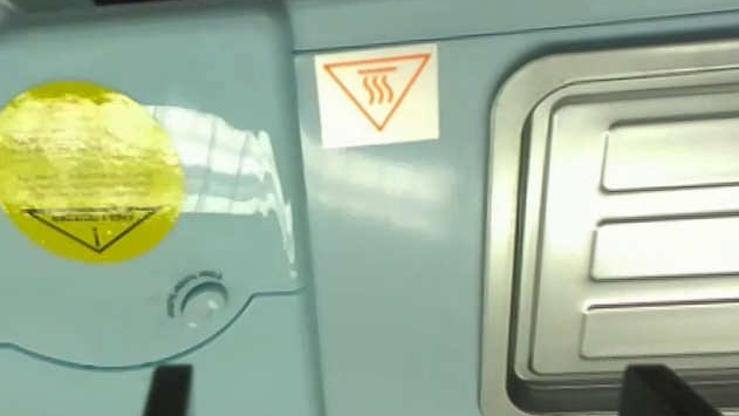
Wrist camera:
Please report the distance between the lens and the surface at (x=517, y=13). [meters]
~0.257 meters
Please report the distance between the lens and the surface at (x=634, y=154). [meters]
~0.284 meters
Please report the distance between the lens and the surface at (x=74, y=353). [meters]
~0.303 meters
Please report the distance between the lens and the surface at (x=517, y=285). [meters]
~0.308 meters
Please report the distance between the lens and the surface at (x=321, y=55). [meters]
~0.260 meters
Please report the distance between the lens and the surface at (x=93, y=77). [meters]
~0.252 meters
